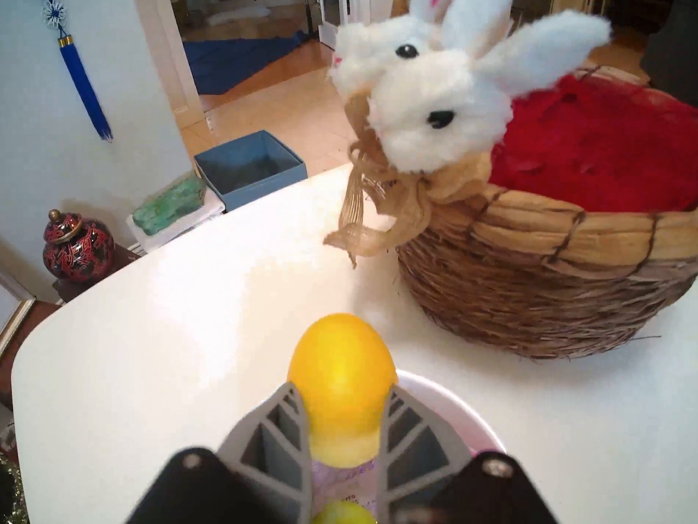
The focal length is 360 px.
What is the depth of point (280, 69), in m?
3.008
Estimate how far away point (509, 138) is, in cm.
21.1
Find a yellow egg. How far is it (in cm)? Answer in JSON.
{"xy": [342, 371], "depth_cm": 11.5}
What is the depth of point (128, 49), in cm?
97.1
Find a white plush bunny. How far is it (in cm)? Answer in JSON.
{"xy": [368, 48], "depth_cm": 15.6}
